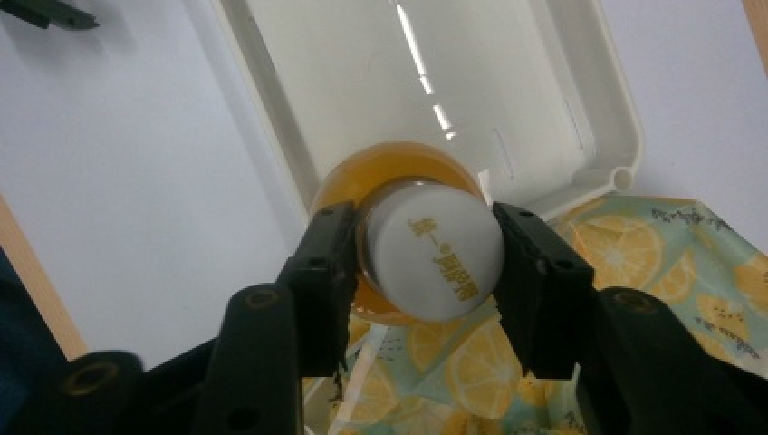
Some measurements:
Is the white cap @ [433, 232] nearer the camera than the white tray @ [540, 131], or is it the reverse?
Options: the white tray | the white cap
the white cap
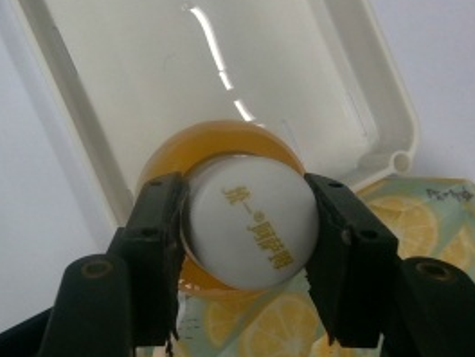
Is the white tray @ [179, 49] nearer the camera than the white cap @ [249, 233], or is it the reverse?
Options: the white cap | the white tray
the white cap
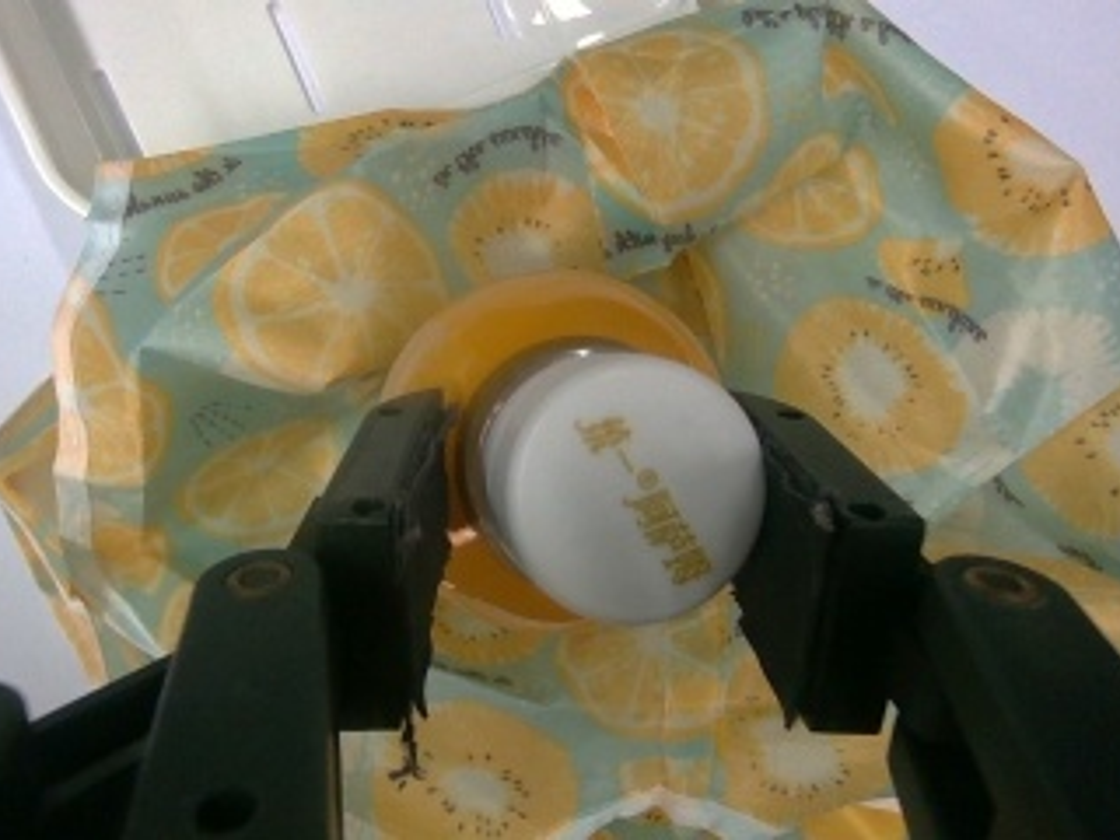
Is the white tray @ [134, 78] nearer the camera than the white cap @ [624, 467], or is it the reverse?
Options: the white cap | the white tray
the white cap
